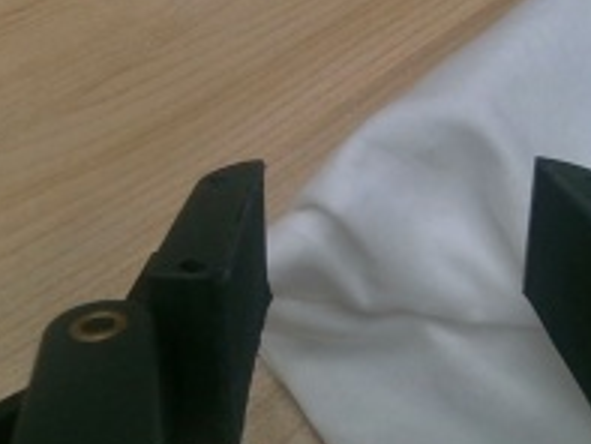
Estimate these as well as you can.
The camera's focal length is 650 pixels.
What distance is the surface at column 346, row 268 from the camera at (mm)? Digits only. 141
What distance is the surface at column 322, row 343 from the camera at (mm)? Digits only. 150
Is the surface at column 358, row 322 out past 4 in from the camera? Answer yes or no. yes
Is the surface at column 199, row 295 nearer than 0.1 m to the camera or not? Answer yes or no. yes
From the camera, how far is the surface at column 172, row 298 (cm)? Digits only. 7.4
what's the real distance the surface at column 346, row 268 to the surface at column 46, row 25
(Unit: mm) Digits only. 114
